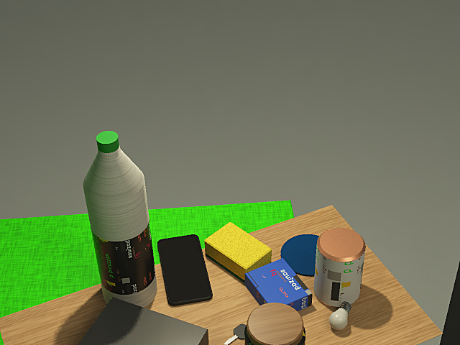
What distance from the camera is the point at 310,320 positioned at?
3.911 feet

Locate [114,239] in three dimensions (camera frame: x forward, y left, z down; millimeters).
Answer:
(1114, 168, 98)

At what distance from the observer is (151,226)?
1.367 m

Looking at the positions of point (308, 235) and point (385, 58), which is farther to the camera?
point (385, 58)

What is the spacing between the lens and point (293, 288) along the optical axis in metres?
1.206

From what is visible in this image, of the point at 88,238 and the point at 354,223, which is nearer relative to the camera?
the point at 88,238

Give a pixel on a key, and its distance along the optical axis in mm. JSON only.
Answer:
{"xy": [237, 333], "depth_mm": 1172}

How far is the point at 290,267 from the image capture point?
1242mm

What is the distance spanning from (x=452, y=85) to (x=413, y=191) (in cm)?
72.5

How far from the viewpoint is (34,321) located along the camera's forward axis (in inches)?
47.32

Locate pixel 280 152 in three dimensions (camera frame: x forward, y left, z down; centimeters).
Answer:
(283.8, -18.8, -7.6)

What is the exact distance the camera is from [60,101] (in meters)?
3.126

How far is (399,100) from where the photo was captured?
10.123 feet

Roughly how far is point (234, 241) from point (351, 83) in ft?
6.679

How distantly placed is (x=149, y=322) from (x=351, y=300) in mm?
317

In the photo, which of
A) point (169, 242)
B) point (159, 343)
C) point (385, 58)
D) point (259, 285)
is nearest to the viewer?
point (159, 343)

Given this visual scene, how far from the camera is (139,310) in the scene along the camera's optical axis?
116.9cm

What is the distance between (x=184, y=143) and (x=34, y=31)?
1.155m

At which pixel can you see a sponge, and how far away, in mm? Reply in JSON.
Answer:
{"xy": [236, 251], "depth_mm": 1260}
